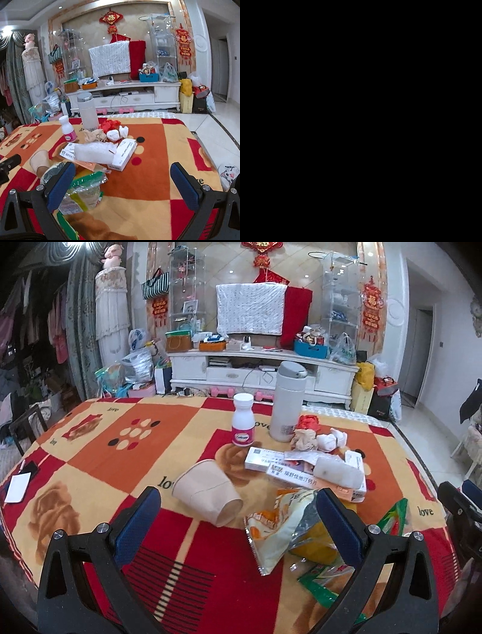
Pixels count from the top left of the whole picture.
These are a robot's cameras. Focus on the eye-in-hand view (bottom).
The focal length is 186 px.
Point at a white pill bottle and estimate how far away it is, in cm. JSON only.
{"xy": [243, 420], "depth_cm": 37.1}
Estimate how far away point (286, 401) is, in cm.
36.4
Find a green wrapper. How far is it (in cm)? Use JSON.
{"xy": [319, 583], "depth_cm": 16.0}
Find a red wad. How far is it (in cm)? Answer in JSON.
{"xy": [309, 422], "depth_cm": 41.3}
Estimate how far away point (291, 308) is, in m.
1.53
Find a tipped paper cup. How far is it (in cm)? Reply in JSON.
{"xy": [208, 492], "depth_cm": 23.9}
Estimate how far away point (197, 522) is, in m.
0.25
